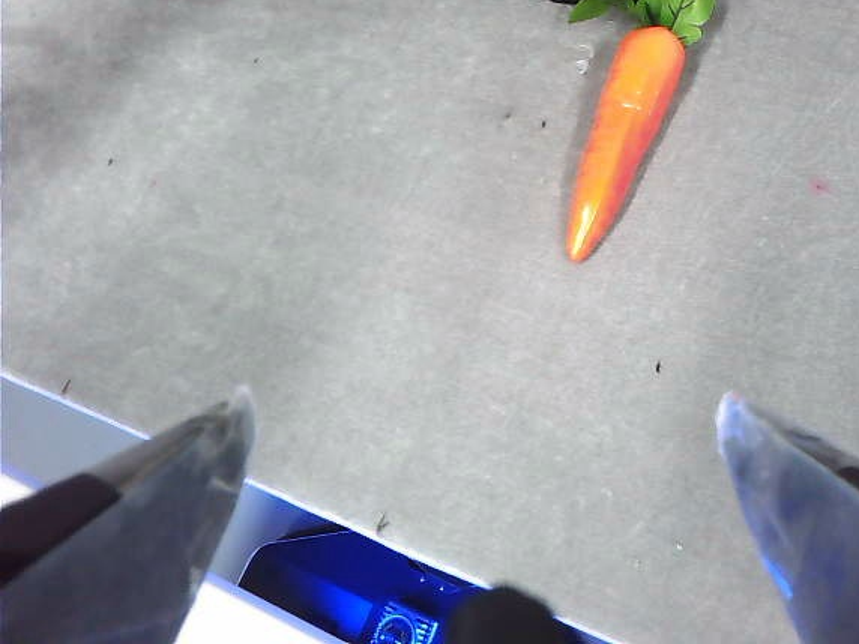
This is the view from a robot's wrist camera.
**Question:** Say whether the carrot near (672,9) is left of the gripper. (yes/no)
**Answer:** No

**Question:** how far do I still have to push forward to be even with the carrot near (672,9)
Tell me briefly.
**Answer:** Roughly 30.8 centimeters ahead of the tips.

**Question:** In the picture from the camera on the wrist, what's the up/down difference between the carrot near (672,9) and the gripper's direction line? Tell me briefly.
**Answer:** Roughly 7.7 centimeters up.

